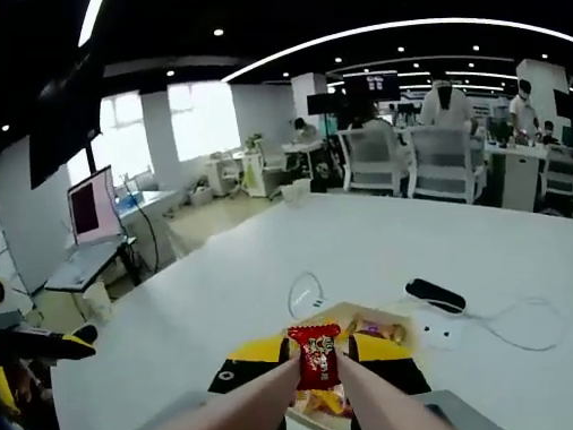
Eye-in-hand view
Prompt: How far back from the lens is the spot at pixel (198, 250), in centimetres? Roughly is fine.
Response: That's 73 cm.

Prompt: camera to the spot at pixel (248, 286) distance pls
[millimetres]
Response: Roughly 505 mm.

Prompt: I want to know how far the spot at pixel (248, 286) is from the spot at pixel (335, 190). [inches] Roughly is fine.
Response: Estimated: 125 in.

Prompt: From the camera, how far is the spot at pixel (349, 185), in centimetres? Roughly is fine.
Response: That's 198 cm.

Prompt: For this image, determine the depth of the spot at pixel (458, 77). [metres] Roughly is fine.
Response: I'd estimate 4.28 m.

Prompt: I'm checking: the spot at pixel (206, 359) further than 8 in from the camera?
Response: Yes.

